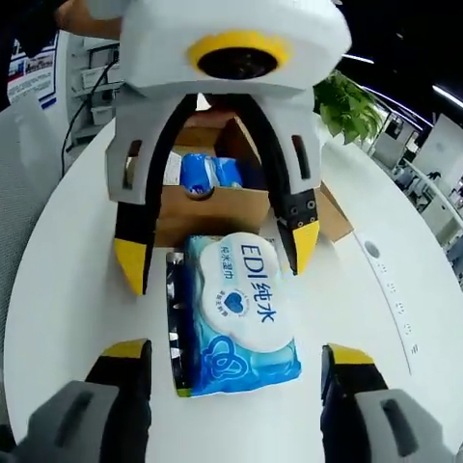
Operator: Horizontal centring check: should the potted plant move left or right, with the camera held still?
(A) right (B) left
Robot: (B)
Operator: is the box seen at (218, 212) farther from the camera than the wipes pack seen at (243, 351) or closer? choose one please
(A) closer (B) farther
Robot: (B)
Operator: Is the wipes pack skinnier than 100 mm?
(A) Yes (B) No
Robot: (A)
